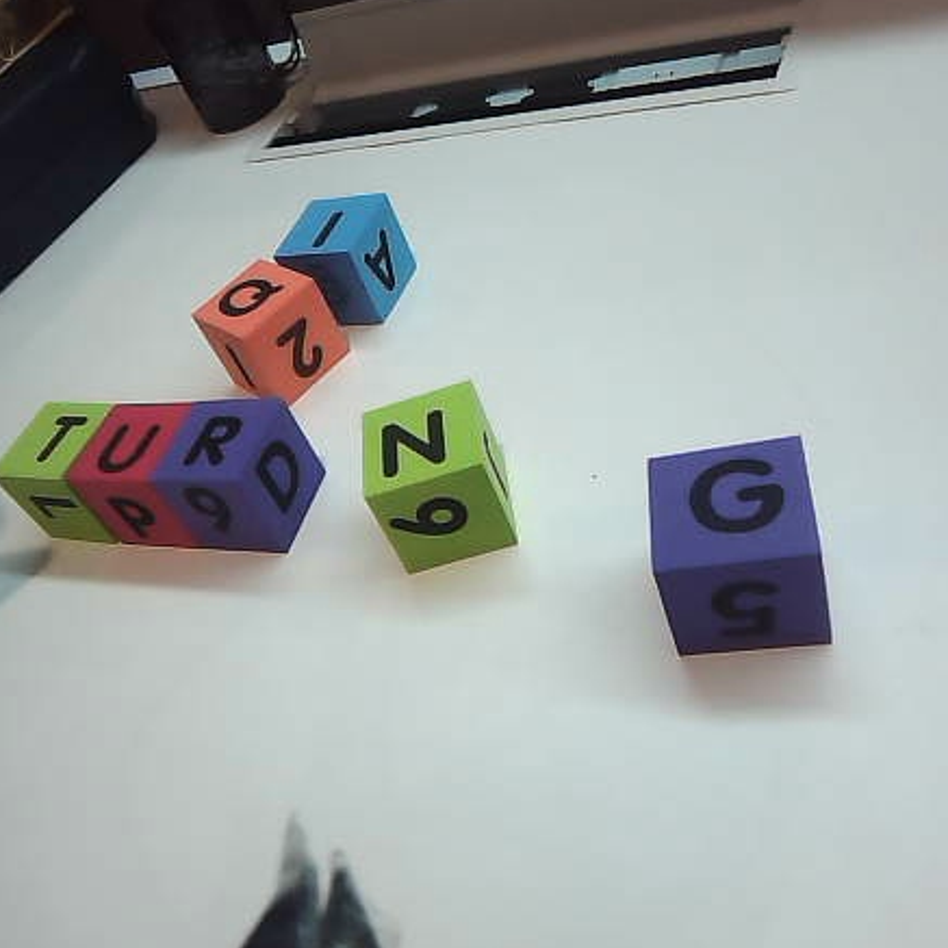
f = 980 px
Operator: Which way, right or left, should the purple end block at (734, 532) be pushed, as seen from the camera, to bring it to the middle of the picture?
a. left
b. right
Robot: a. left
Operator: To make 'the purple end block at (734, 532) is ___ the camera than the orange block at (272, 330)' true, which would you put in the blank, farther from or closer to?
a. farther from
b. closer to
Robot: b. closer to
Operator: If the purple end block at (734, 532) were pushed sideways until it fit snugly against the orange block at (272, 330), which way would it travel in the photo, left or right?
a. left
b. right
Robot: a. left
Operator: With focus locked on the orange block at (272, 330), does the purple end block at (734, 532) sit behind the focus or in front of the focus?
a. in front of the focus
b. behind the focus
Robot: a. in front of the focus
